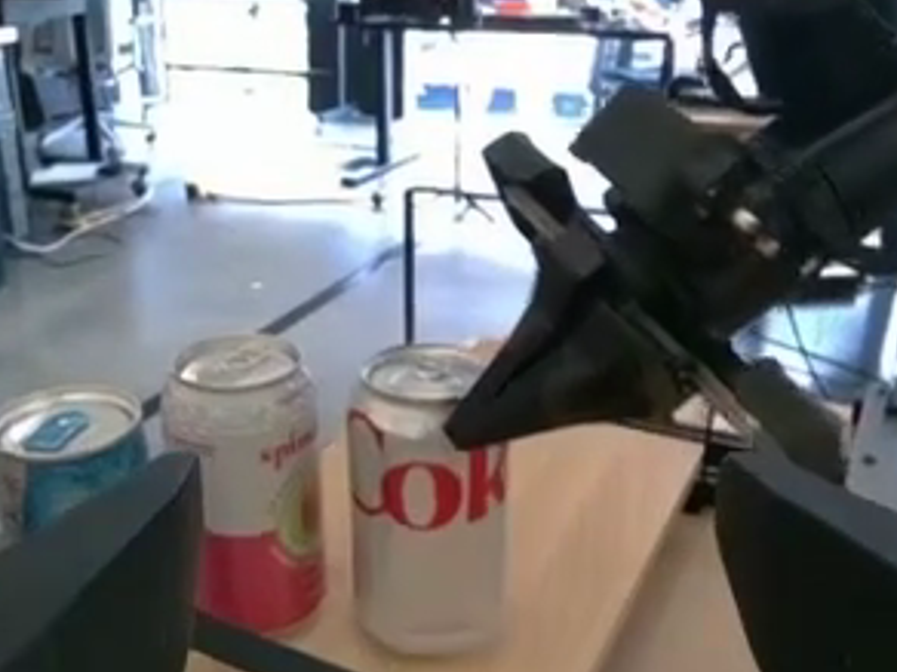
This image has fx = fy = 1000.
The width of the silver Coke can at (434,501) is 59 millimeters.
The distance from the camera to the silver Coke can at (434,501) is 376 millimeters.
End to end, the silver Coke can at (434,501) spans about 129 millimeters.
